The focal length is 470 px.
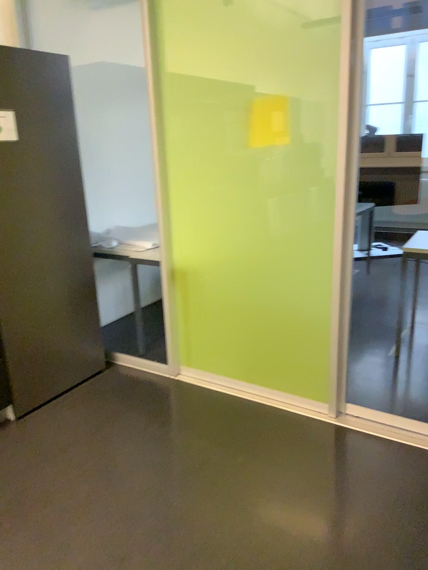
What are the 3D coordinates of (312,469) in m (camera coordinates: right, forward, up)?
(0.43, 2.08, -0.84)

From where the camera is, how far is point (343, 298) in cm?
229

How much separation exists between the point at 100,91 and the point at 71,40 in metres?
0.41

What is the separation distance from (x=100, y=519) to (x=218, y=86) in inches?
78.7

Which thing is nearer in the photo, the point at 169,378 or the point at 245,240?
the point at 245,240

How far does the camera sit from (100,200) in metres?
3.85

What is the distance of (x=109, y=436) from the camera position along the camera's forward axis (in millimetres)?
2391

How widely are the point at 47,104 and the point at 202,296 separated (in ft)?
4.35

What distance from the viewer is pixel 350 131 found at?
211cm

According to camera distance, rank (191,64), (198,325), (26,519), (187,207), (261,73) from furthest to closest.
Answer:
(198,325), (187,207), (191,64), (261,73), (26,519)

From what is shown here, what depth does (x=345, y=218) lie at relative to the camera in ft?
7.25

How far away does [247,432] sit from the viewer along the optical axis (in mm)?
2379

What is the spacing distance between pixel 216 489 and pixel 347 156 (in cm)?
156

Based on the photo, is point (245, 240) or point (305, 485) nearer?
point (305, 485)

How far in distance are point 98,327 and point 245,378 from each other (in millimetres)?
1589

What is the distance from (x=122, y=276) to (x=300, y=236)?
205 centimetres

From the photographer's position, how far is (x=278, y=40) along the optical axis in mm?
2125

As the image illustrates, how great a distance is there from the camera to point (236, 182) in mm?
2422

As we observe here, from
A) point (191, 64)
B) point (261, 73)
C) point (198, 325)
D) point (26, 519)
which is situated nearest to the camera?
point (26, 519)

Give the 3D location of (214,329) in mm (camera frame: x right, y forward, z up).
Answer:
(5, 2740, -293)

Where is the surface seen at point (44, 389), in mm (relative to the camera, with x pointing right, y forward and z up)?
(-956, 2695, -630)

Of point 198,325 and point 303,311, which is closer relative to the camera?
point 303,311

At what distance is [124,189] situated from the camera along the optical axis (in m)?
3.88
